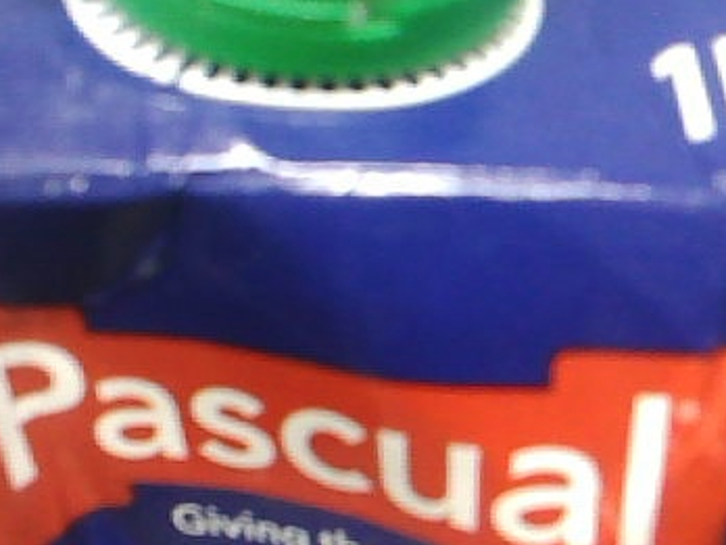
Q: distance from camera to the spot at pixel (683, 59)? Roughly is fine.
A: 6cm.
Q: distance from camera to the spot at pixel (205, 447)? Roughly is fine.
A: 7cm.
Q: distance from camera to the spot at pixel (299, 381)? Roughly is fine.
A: 6cm.
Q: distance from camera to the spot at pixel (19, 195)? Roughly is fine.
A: 6cm.
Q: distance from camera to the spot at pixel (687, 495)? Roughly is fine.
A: 6cm.
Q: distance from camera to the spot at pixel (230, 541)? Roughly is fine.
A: 7cm.
